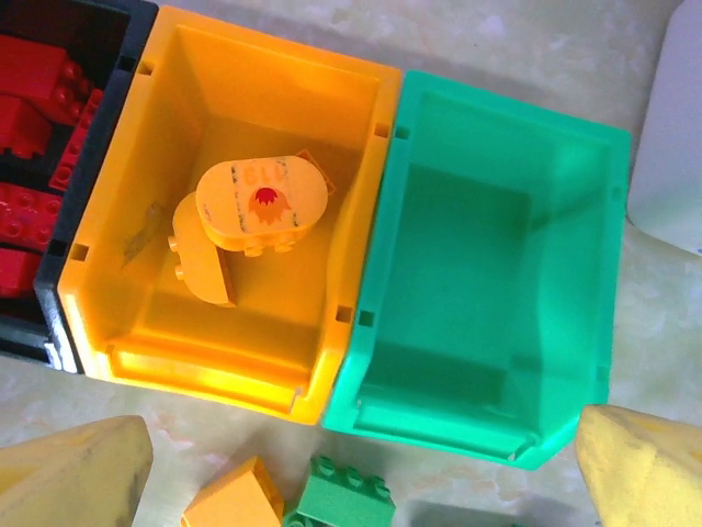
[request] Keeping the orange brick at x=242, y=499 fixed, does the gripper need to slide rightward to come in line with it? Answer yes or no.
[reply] no
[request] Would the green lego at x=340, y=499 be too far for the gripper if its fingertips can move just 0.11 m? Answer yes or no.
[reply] yes
